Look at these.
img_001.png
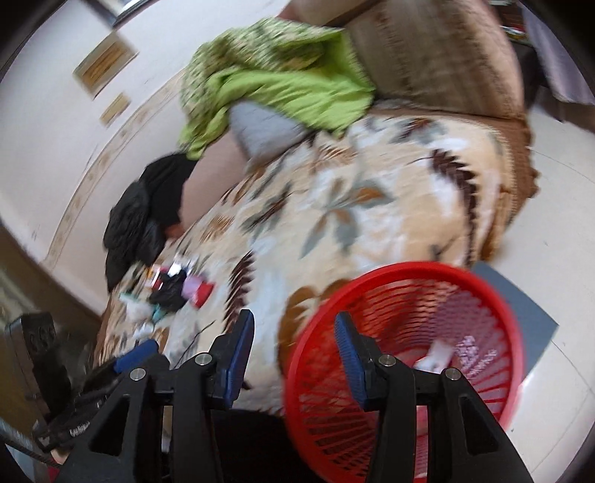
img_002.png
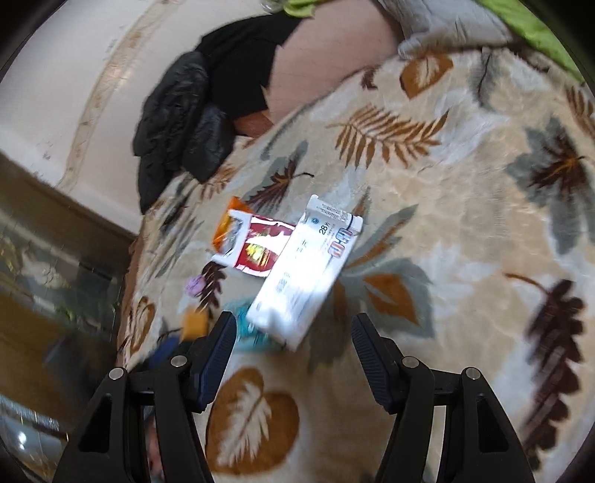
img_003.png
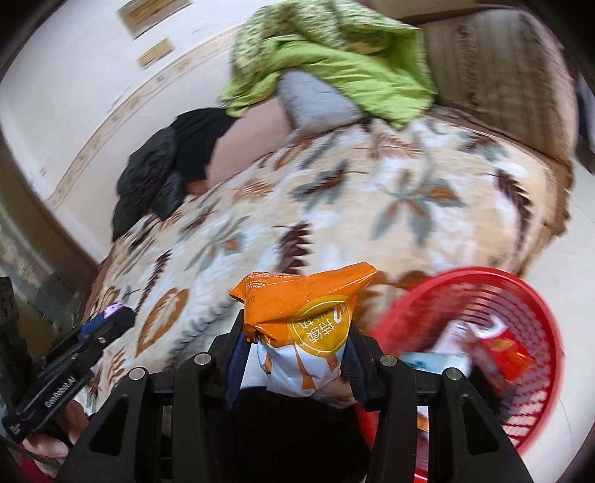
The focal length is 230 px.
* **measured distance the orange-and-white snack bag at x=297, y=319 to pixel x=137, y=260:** 73.7 centimetres
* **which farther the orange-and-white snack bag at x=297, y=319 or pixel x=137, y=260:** Pixel x=137, y=260
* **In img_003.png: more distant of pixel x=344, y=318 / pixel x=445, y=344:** Pixel x=445, y=344
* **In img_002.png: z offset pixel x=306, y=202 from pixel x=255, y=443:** 9.7 centimetres
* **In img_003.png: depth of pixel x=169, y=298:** 39.7 centimetres
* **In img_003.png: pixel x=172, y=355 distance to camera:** 28.8 centimetres
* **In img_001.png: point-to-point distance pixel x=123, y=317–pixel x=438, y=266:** 90.7 centimetres
